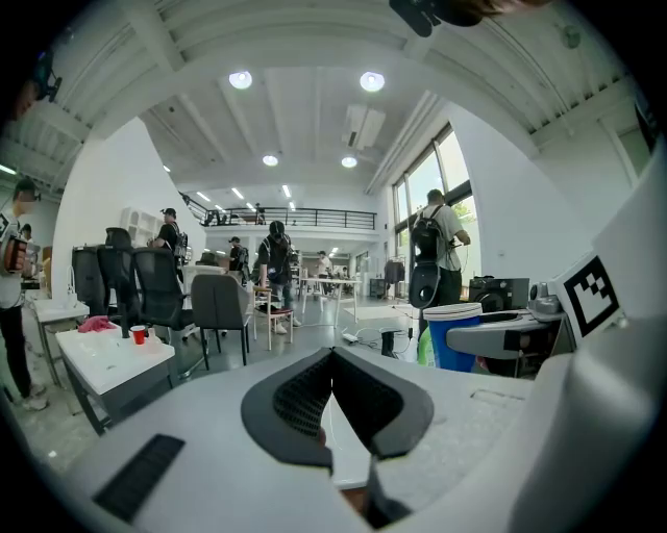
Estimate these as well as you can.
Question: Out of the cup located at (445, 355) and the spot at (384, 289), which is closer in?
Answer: Closer: the cup located at (445, 355)

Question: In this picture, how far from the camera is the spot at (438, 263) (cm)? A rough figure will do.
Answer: I'd estimate 129 cm.

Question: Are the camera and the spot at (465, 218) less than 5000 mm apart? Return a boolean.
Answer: True

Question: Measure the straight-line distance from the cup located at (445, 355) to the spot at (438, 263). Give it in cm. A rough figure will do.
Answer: I get 144 cm.

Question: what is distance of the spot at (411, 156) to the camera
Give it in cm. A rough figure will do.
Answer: The spot at (411, 156) sits about 380 cm away.

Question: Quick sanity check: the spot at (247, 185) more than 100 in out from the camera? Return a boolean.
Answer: True

